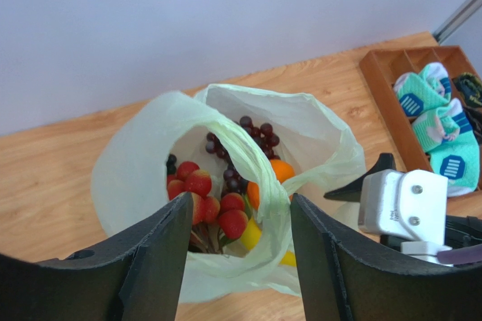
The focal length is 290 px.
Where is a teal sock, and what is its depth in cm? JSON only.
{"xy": [421, 89], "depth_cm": 55.2}
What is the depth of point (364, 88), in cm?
64.1
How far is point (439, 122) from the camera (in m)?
0.52
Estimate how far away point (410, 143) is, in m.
0.56
